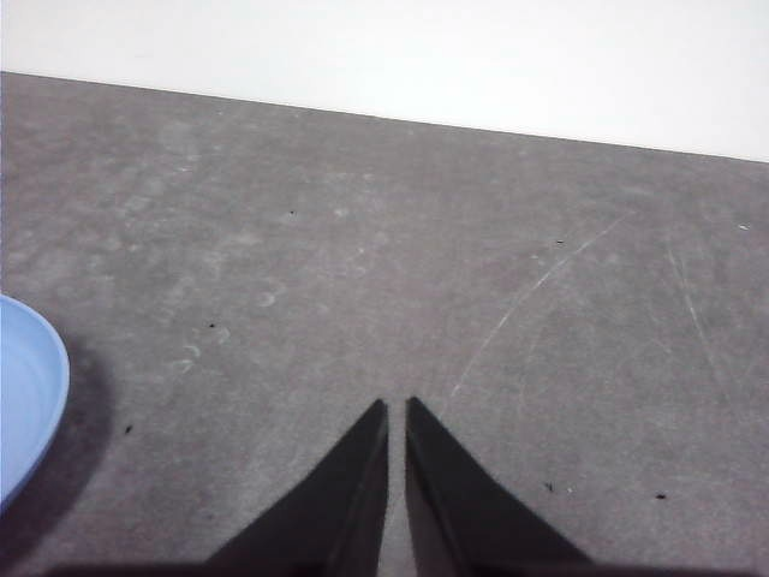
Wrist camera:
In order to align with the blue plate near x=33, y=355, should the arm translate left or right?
Going by the photo, left.
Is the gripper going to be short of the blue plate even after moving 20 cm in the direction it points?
no
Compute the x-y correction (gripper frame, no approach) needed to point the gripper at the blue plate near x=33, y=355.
It's 17.6 cm left and 5.5 cm down.
